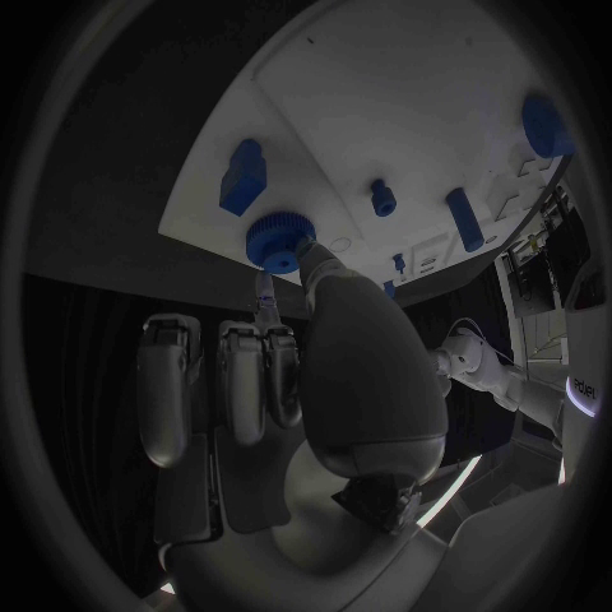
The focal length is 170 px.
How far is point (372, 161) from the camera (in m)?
0.072
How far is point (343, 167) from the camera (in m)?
0.075
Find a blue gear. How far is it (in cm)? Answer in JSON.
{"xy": [273, 241], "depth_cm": 12.4}
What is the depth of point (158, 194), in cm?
7.9
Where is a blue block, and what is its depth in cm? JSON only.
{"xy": [245, 179], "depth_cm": 6.0}
